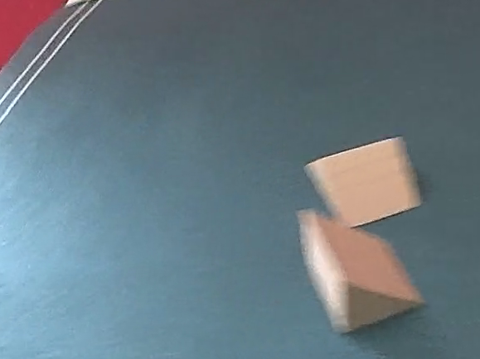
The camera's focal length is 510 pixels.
In this image, is the flat pale wooden square block @ <370, 181> narrower than 18 millimetres? no
Of the flat pale wooden square block @ <370, 181> and the tan wooden wedge block @ <360, 276>, which one is farther from the camera? flat pale wooden square block
